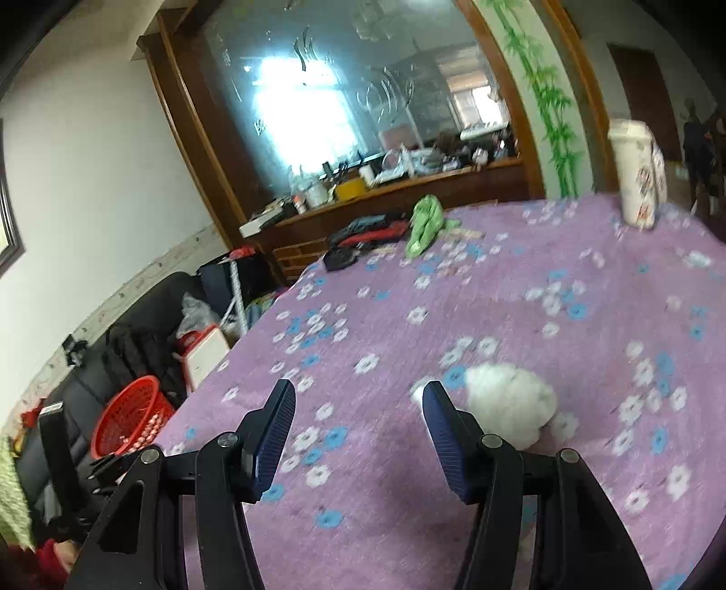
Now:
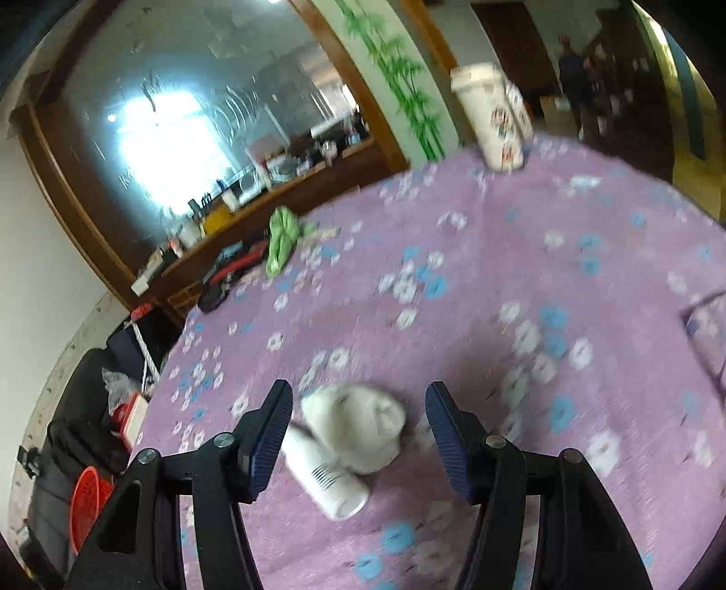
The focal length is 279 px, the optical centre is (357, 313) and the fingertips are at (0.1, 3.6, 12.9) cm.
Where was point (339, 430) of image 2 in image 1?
[505, 403]
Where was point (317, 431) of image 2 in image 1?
[480, 401]
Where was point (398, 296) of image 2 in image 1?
[545, 308]
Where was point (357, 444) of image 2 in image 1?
[519, 420]
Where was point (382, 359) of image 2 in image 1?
[527, 358]
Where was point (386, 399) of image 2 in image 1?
[549, 388]
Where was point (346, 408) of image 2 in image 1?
[514, 386]
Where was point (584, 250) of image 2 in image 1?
[694, 317]
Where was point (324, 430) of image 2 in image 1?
[489, 399]
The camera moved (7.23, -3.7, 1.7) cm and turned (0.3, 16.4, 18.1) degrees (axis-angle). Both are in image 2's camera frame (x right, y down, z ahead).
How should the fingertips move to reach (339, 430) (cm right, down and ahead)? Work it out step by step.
In image 1: (505, 403)
Lens distortion: too large to triangulate
Depth ≈ 15.9 cm
Right of the camera ≈ -1.1 cm
Down from the camera ≈ 7.1 cm
Offset = (right, down, depth) − fingertips = (-1.1, 7.1, 15.9) − (0.1, 3.6, 12.9) = (-1.2, 3.5, 3.0) cm
Would closing now pinch that exact spot? no
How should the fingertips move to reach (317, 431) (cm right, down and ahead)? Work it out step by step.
In image 1: (480, 401)
Lens distortion: too large to triangulate
Depth ≈ 16.8 cm
Right of the camera ≈ -2.6 cm
Down from the camera ≈ 7.6 cm
Offset = (right, down, depth) − fingertips = (-2.6, 7.6, 16.8) − (0.1, 3.6, 12.9) = (-2.7, 4.0, 3.9) cm
Would closing now pinch that exact spot? no
